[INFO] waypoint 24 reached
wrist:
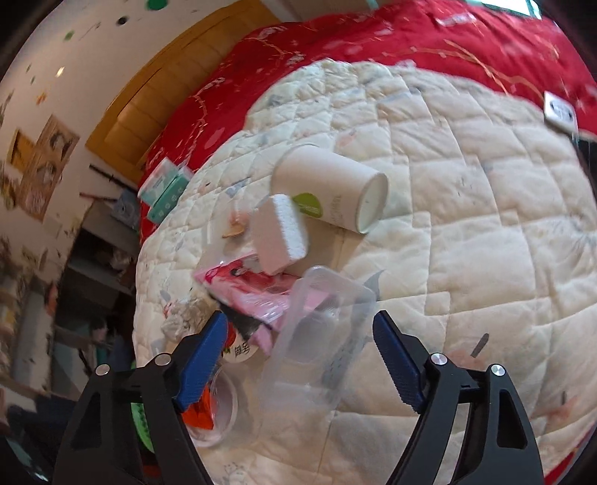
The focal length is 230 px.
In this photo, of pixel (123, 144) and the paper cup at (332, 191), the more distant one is pixel (123, 144).
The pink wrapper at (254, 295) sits 17.2 centimetres from the camera.
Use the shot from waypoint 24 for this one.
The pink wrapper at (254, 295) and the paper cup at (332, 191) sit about 9.9 centimetres from each other.
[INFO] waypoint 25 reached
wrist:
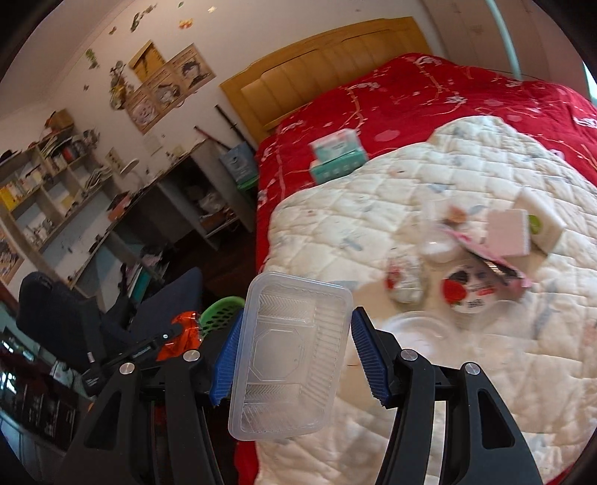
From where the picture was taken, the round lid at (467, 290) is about 20.9 centimetres away.
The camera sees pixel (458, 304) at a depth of 20.4 centimetres.
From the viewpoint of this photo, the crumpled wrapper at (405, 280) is 23.6 centimetres away.
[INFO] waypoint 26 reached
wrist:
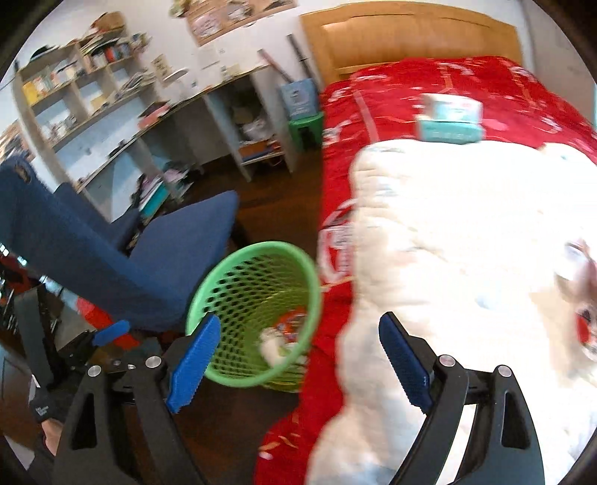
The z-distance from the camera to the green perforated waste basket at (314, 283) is 33.4 centimetres.
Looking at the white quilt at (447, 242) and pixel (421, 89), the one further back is pixel (421, 89).
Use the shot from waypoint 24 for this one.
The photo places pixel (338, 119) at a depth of 30.4 centimetres.
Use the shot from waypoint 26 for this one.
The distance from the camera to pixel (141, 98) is 143.1 centimetres.
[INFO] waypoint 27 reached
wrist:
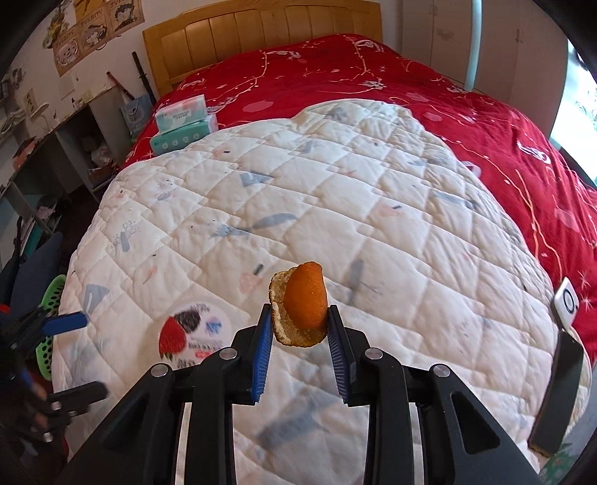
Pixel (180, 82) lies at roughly 109.3 centimetres from the camera.
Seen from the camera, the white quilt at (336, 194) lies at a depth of 28.2 centimetres.
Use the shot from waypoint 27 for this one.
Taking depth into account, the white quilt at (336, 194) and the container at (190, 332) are 22.7 centimetres apart.
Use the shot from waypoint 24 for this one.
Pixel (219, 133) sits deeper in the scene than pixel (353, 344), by 43.6 centimetres.
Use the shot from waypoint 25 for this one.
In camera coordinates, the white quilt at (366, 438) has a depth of 16.2 centimetres.
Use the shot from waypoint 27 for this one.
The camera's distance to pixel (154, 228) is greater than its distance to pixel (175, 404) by 21.4 centimetres.
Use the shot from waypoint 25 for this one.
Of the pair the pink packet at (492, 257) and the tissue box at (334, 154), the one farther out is the tissue box.
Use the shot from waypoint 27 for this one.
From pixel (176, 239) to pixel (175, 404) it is 24.2 centimetres.
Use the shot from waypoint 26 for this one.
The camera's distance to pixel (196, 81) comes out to 135.6 centimetres.
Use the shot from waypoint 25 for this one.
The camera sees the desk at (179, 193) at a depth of 155.6 centimetres.
